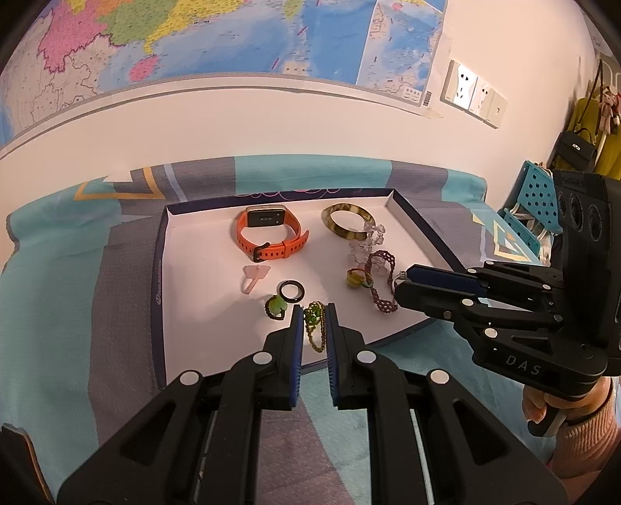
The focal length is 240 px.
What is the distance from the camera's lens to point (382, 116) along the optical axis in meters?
0.321

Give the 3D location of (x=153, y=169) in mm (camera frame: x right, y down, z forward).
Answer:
(-200, -102, 240)

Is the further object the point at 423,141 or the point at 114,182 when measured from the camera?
the point at 423,141

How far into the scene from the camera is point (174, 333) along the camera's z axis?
6.13 inches

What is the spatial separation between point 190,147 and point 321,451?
34.1 cm

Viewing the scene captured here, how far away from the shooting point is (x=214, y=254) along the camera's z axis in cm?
21.8

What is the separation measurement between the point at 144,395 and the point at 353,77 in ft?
1.349

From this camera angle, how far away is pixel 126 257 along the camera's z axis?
0.191 m

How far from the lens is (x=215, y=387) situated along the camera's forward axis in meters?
0.068

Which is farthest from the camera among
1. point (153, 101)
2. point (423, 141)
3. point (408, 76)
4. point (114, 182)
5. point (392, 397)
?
point (423, 141)

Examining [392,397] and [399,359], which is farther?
[399,359]

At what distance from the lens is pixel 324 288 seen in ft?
0.709

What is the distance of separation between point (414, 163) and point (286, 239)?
1.030 ft

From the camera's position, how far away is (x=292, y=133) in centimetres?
29.7

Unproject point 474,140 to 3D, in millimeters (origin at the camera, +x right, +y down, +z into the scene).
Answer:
(379, -256, 417)

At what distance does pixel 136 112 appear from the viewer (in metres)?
0.192

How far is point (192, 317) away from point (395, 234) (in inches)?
9.90
